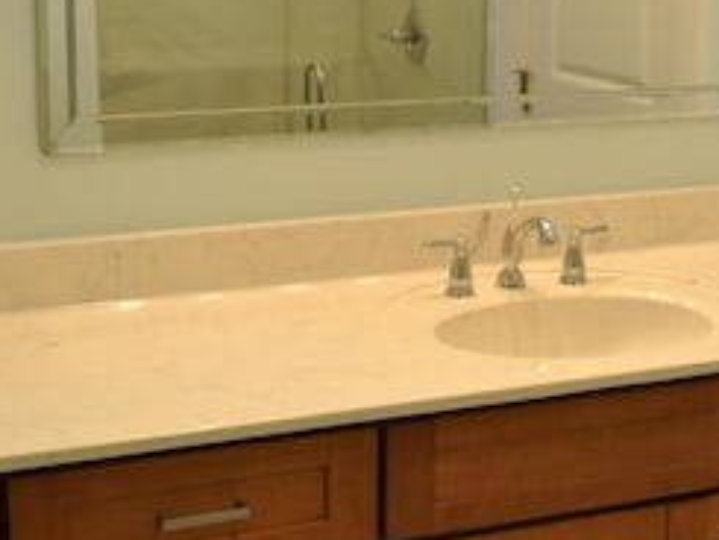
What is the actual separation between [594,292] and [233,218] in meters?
0.55

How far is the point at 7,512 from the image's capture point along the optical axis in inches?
58.2

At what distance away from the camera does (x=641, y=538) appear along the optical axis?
5.85 feet

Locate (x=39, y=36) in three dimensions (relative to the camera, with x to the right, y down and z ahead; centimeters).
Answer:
(-44, -32, 186)

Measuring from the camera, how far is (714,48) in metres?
2.29

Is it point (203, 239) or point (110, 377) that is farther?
point (203, 239)

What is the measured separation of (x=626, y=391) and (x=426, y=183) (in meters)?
0.54

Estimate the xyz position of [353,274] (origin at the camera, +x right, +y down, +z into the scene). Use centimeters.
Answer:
(-1, 1, 208)

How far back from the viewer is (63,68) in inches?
73.7

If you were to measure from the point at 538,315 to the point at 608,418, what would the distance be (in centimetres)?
33

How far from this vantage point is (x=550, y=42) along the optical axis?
2160 millimetres

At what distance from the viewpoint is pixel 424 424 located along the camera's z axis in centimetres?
163

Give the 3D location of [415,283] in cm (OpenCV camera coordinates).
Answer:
(8, 2, 208)

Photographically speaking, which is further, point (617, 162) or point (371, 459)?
point (617, 162)

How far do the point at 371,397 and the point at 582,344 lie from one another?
547mm

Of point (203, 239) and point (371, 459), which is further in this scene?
point (203, 239)

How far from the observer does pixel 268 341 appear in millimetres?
1806

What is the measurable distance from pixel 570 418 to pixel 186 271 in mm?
610

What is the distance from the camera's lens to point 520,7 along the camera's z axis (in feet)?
6.95

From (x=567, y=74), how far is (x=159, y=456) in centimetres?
100

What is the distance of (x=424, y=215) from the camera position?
6.91 feet
